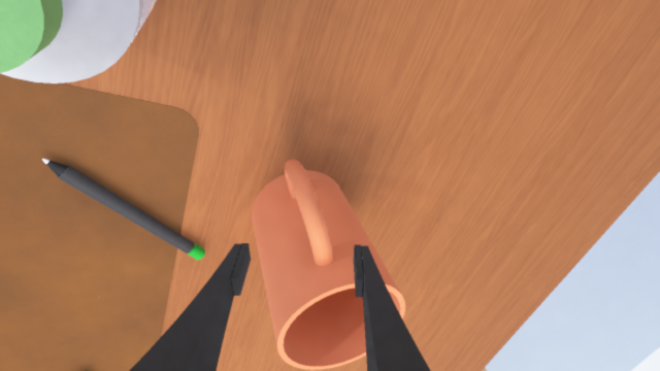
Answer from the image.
what is distance of the mug at 309,276 to the camera
[1] 0.176 m
[2] 0.309 m
-> [1] 0.176 m
what is distance of the pen at 124,208 to the camera
[1] 0.216 m
[2] 0.109 m
[3] 0.154 m
-> [1] 0.216 m
what is distance of the point at 573,213 to the camera
[1] 0.218 m
[2] 1.251 m
[3] 0.391 m
[4] 0.699 m
-> [3] 0.391 m
what is distance of the point at 26,78 to the camera
[1] 0.104 m
[2] 0.023 m
[3] 0.049 m
[4] 0.011 m
-> [1] 0.104 m
